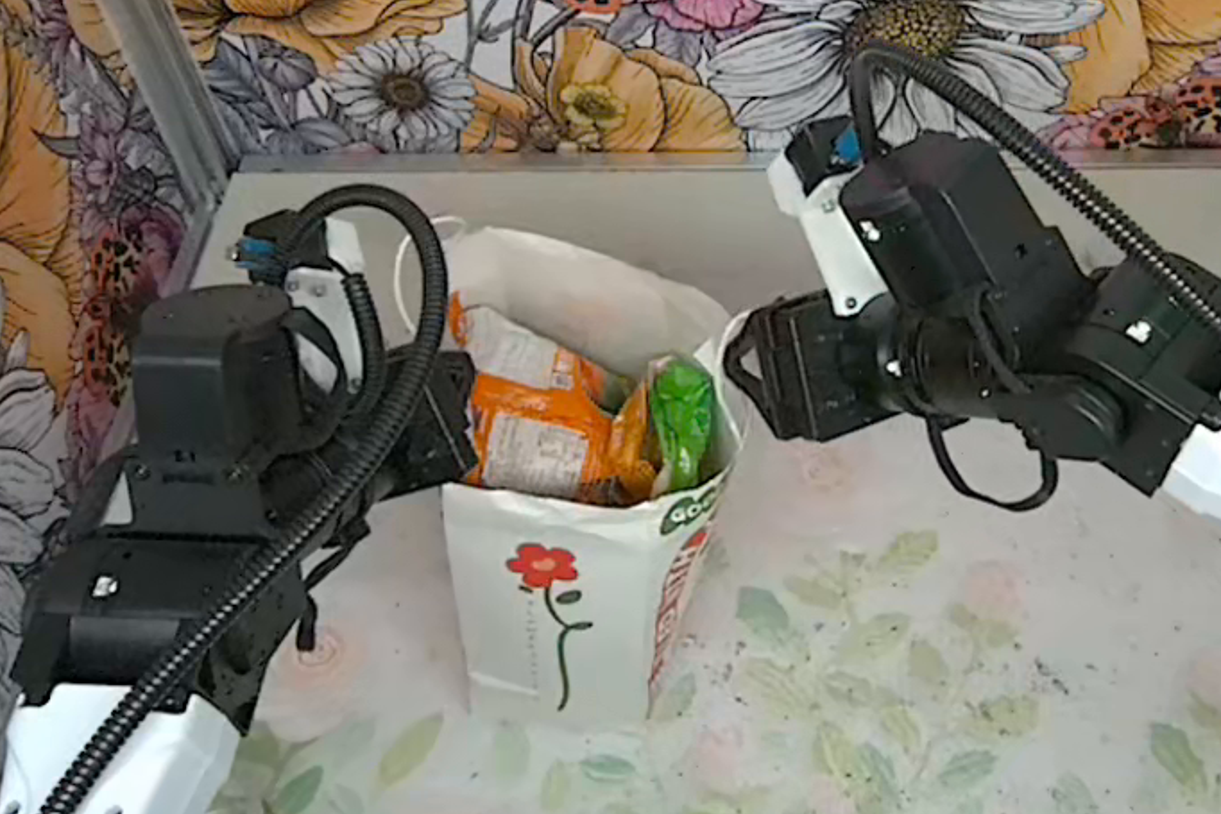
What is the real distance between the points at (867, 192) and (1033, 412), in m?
0.111
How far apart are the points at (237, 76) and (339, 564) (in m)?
0.690
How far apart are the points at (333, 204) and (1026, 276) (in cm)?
30.2
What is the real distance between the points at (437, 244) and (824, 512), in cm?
52.6
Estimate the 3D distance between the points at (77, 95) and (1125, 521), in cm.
85.9
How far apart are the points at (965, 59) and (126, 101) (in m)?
0.705
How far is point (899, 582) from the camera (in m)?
0.971
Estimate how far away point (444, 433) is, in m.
0.638
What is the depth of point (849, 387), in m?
0.646
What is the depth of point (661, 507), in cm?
71.6
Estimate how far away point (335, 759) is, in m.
0.884
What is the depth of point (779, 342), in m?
0.639
